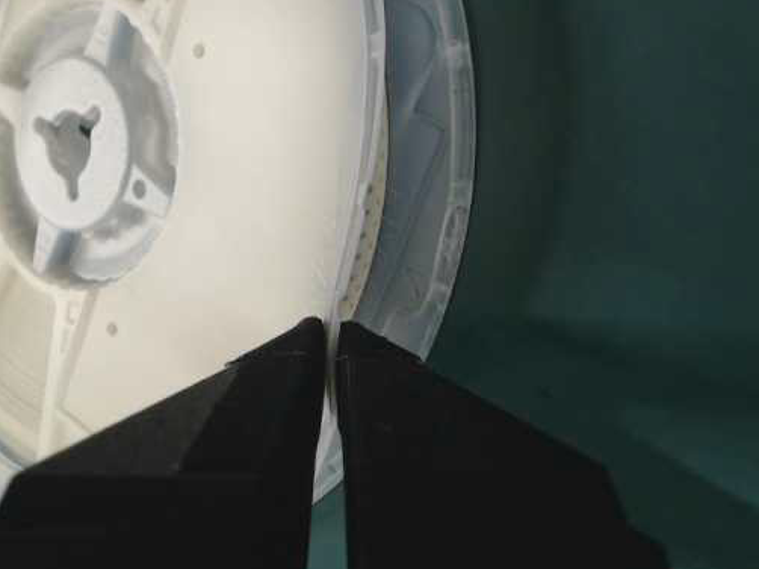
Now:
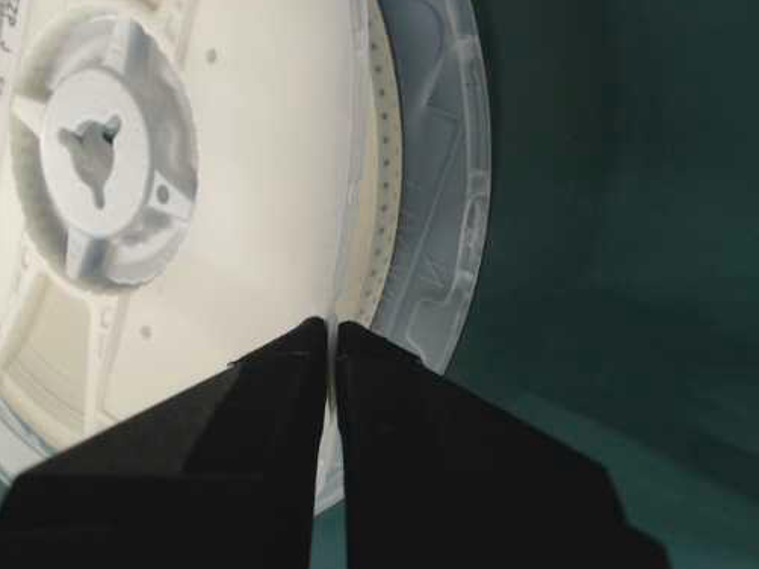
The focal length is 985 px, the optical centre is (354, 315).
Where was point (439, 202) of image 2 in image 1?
moved
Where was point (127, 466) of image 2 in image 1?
on the gripper
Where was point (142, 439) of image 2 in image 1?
on the gripper
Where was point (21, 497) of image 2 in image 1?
on the gripper
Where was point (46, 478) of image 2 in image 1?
on the gripper
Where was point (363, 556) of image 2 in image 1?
on the gripper
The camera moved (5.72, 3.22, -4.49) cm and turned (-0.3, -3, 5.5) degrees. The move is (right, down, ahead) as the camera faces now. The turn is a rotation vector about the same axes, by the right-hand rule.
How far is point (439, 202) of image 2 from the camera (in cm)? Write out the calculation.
In image 1: it moved, so can't triangulate
Depth: about 16.8 cm
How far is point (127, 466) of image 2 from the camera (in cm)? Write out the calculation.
In image 1: it moves with the camera, so can't triangulate
Depth: about 9.2 cm
